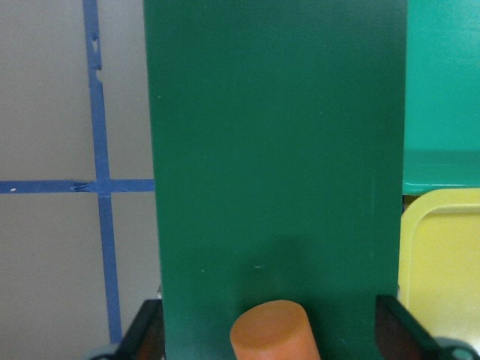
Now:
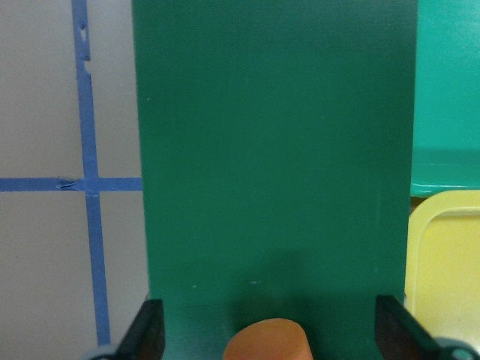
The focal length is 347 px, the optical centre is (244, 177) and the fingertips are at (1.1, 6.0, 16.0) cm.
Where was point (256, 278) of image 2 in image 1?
[259, 263]
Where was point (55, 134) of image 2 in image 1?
[68, 139]
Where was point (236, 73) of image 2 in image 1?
[240, 74]
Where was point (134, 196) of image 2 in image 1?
[144, 196]
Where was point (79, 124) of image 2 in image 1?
[92, 129]
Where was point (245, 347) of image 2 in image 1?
[250, 326]
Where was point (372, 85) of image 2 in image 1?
[366, 86]
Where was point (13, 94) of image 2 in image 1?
[28, 102]
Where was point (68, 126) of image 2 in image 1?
[81, 131]
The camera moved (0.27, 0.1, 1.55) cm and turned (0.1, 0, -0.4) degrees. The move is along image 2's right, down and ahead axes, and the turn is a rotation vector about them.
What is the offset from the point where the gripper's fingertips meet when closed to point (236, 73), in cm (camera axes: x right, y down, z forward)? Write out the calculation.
Same point in image 1: (240, 74)
Lens distortion: small
Corrected for the turn = (240, 74) rotated by (-0.1, 0, 0.4) degrees = (241, 75)
Parallax in x = 241 - 236 = 5 px, too small to triangulate
Depth: about 18.4 cm
Right of the camera = (x - centre x) * depth / focal length = (236 - 244) * 18.4 / 347 = -0.4 cm
Down from the camera = (y - centre y) * depth / focal length = (73 - 177) * 18.4 / 347 = -5.5 cm
From the fingertips = (right, down, depth) - fingertips = (-0.4, -5.5, 18.4) - (1.1, 6.0, 16.0) = (-1.5, -11.5, 2.4) cm
Would closing now pinch that exact spot? no
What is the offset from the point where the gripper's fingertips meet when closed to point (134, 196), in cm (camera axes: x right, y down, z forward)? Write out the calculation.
Same point in image 1: (144, 196)
Lens distortion: small
Corrected for the turn = (144, 196) rotated by (-0.1, 0, 0.4) degrees = (144, 196)
Parallax in x = 144 - 134 = 10 px
Pixels from centre = 144 - 244 = -100 px
Depth = (focal length * move right - pixels from centre * move ahead) / parallax = (347 * 0.27 - (-100) * 1.55) / 10 = (93.69 - (-155)) / 10 = 248.69 / 10 = 24.9 cm
Right of the camera = (x - centre x) * depth / focal length = (134 - 244) * 24.9 / 347 = -7.9 cm
Down from the camera = (y - centre y) * depth / focal length = (196 - 177) * 24.9 / 347 = 1.4 cm
From the fingertips = (right, down, depth) - fingertips = (-7.9, 1.4, 24.9) - (1.1, 6.0, 16.0) = (-9.0, -4.6, 8.9) cm
Would closing now pinch that exact spot? no
